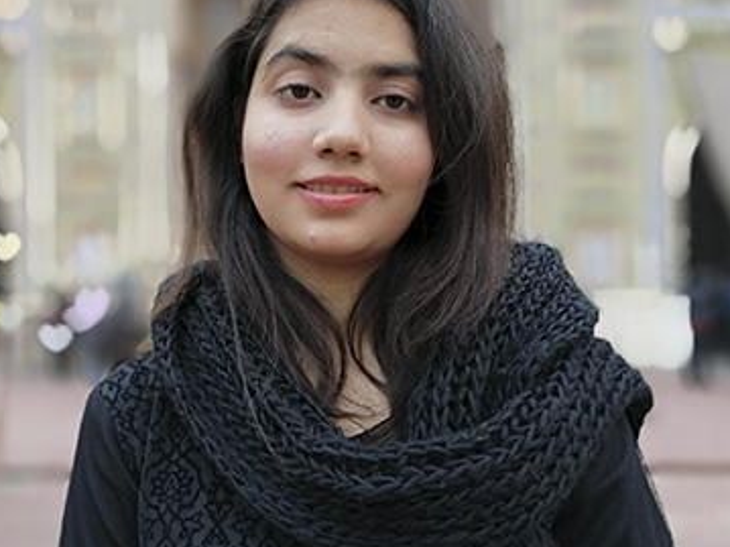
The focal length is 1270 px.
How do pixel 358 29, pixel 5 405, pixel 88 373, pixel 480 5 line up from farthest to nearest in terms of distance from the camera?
pixel 480 5
pixel 88 373
pixel 5 405
pixel 358 29

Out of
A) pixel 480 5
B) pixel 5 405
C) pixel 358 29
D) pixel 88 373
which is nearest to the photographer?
pixel 358 29

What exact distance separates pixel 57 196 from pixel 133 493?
1392 cm

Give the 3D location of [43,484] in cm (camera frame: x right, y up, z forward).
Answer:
(-186, -122, 720)

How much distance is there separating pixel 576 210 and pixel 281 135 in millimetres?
14157

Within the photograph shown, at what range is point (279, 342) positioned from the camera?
0.99 m

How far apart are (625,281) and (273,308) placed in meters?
14.2

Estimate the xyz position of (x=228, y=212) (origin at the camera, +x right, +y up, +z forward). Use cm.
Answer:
(-12, 5, 108)

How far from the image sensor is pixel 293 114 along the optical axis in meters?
0.99

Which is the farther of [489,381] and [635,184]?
[635,184]

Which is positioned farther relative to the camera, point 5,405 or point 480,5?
point 480,5

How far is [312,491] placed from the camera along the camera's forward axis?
0.91 m

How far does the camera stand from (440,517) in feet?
2.97

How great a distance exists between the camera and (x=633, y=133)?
49.1ft

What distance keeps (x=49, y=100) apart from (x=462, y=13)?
14140 millimetres

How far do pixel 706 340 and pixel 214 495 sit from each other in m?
13.3

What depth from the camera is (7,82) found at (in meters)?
14.6

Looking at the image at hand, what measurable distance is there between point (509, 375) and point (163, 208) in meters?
14.0

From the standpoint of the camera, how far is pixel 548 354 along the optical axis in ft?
3.23

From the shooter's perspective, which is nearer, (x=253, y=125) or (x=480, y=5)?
(x=253, y=125)

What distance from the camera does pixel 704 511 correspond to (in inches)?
249

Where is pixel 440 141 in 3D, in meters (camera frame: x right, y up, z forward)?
(0.06, 0.10, 1.01)

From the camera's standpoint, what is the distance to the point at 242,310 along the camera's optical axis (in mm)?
1010
